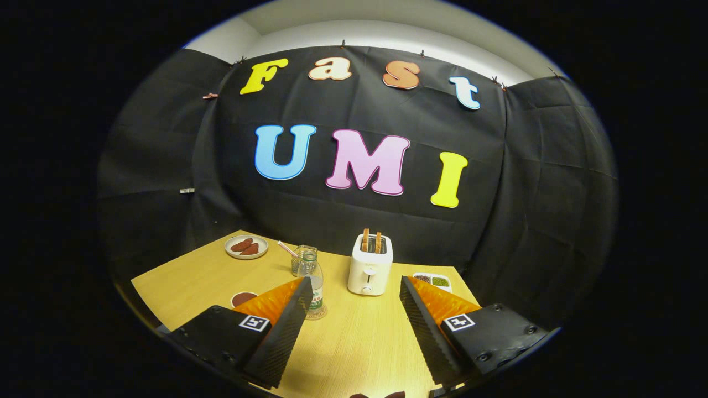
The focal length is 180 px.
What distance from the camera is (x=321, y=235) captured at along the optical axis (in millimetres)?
864

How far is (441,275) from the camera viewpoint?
0.648 meters

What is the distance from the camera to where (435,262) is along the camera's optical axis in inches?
34.07

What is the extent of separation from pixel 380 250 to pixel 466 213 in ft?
1.781

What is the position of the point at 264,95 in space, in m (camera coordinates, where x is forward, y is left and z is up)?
(0.717, 0.529, 0.709)

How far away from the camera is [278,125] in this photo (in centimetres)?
75.7

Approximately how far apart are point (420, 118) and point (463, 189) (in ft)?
1.449

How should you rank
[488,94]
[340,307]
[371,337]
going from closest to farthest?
[371,337], [340,307], [488,94]

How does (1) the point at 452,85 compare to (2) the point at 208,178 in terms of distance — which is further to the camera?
(2) the point at 208,178

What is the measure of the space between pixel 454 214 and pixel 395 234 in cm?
31.7

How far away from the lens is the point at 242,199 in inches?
33.44

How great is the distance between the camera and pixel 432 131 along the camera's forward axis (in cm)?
73.1

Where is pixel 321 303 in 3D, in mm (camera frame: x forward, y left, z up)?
(388, 97, -282)

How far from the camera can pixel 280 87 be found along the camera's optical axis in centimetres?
70.4

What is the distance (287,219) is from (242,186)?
1.127 feet

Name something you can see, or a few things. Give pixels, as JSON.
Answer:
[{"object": "cup", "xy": [300, 252]}, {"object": "small tray", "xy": [432, 281]}, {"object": "bottle", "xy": [317, 283]}, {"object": "coaster", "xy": [243, 299]}]

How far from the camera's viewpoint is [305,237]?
34.36 inches
